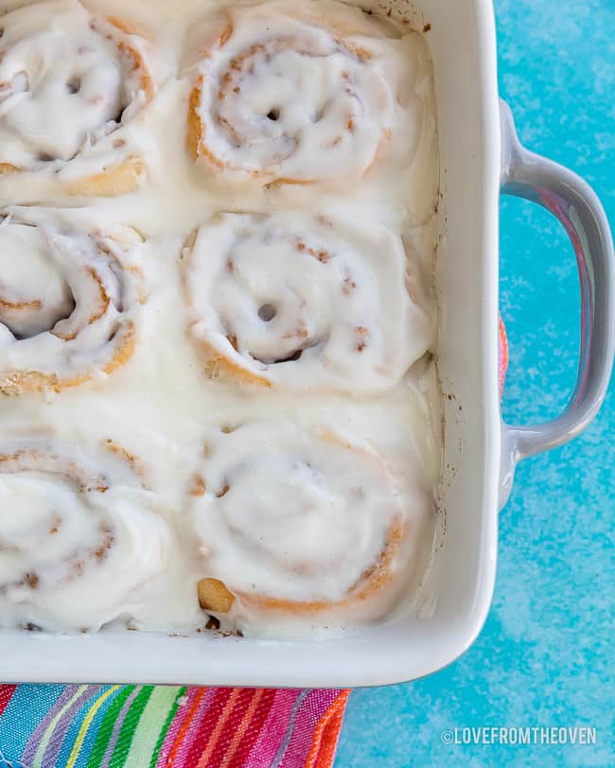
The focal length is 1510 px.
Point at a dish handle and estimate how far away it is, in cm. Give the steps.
Location: (593, 294)
Edges: (502, 101), (568, 439)
Span in pixels = sqrt((568 - 502)^2 + (439 - 101)^2) = 344 px
Actual span: about 11.9 cm
Depth = focal length * actual span / span in pixels = 1510 * 11.9 / 344 = 52.2 cm
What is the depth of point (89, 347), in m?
0.519
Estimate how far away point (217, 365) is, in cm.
52.3
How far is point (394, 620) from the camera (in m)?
0.524
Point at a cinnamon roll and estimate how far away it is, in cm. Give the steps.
Location: (304, 303)
Edges: (184, 278), (432, 329)
Span in pixels = sqrt((432 - 184)^2 + (329 - 278)^2) = 253 px
Actual span: about 8.8 cm
Depth = focal length * actual span / span in pixels = 1510 * 8.8 / 253 = 52.5 cm
